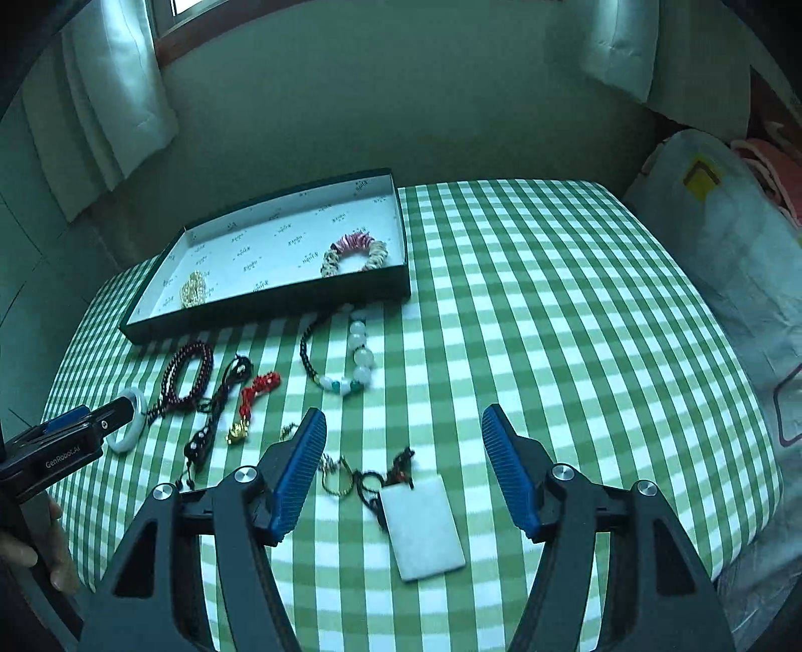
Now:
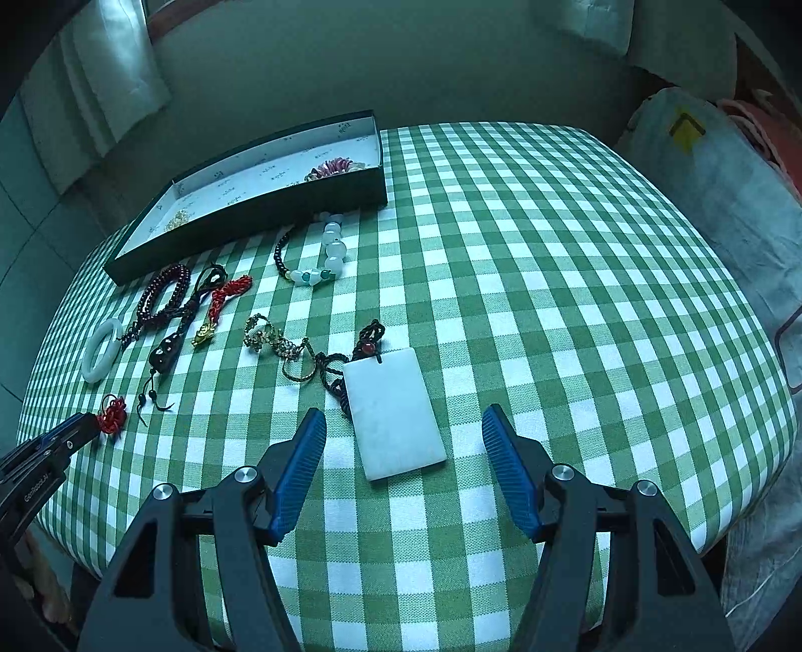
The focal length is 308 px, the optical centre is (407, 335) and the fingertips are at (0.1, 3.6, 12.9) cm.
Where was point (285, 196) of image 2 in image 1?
[308, 287]
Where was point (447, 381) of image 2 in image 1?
[468, 500]
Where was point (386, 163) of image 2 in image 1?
[406, 238]
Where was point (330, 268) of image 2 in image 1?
[359, 379]
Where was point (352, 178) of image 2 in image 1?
[376, 275]
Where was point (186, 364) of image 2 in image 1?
[222, 459]
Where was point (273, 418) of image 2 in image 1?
[317, 524]
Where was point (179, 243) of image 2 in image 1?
[197, 317]
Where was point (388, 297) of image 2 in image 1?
[416, 414]
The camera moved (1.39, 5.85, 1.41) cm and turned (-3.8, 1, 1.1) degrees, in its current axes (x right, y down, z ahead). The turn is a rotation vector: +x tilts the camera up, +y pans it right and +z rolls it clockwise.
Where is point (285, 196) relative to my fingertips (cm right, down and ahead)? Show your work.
In image 1: (308, 287)
Lens distortion: too large to triangulate
Depth ≈ 20.8 cm
Right of the camera ≈ -9.5 cm
Down from the camera ≈ -10.8 cm
Offset = (right, down, depth) − fingertips = (-9.5, -10.8, 20.8) − (0.1, 3.6, 12.9) = (-9.6, -14.4, 7.9) cm
Between the fingers? no
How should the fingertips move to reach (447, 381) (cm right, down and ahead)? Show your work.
In image 1: (468, 500)
Lens distortion: too large to triangulate
Depth ≈ 14.3 cm
Right of the camera = (x − centre x) × depth / focal length = (447 − 407) × 14.3 / 308 = 1.9 cm
Down from the camera = (y − centre y) × depth / focal length = (381 − 335) × 14.3 / 308 = 2.1 cm
Offset = (right, down, depth) − fingertips = (1.9, 2.1, 14.3) − (0.1, 3.6, 12.9) = (1.8, -1.5, 1.4) cm
Between the fingers? no
